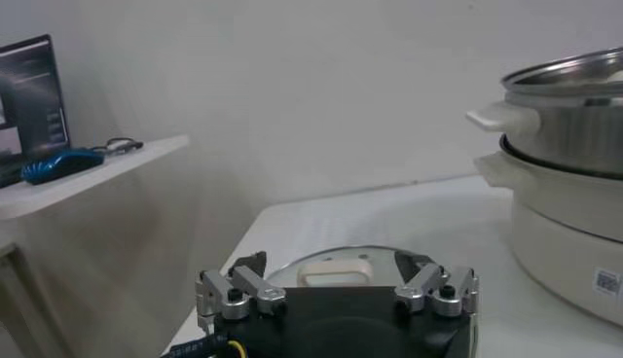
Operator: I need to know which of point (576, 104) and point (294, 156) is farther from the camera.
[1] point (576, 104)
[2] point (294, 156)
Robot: 2
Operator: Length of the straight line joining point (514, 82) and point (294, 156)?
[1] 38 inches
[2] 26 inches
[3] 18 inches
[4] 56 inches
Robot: 3
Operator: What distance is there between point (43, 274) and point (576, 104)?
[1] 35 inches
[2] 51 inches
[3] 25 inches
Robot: 2
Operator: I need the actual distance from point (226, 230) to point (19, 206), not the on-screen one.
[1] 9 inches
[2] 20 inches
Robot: 2
